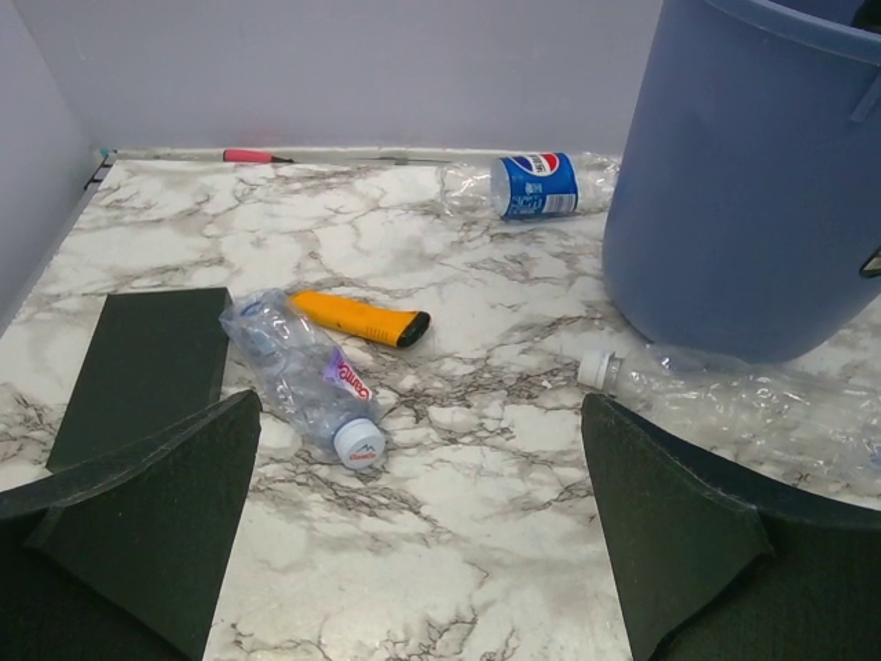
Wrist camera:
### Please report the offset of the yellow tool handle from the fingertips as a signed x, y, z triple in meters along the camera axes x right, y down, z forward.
-0.041, -0.027, 0.296

